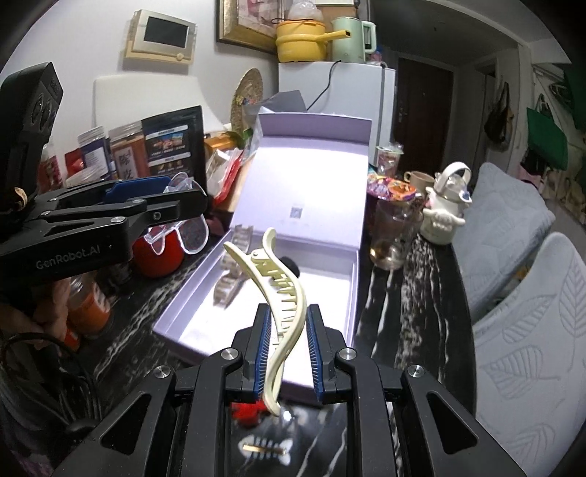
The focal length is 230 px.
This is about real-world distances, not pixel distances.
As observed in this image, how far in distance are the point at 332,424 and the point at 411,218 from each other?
34.3 centimetres

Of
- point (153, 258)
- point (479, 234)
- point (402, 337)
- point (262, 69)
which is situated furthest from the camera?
point (262, 69)

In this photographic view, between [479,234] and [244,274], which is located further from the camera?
[479,234]

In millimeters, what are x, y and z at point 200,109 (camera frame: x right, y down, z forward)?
(-162, -260, 335)

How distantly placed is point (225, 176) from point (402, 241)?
350mm

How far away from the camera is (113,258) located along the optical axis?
0.248 feet

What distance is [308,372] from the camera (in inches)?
9.59

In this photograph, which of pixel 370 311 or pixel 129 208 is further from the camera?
pixel 370 311

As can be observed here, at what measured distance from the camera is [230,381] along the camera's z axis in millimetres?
65

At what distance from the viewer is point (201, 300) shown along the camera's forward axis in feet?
1.064

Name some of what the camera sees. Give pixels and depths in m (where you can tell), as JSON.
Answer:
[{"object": "yellow pot", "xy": [300, 40]}, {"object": "dark marbled table", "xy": [414, 294], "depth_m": 0.340}]

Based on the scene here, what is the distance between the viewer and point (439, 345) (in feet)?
0.845

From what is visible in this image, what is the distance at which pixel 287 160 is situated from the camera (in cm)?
40.7

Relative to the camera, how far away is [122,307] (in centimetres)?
30.7

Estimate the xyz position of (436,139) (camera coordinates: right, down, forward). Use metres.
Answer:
(2.331, -1.753, 2.676)

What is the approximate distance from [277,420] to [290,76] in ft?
3.644

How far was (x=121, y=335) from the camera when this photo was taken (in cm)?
26.5

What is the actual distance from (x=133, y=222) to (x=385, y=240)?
0.368 metres
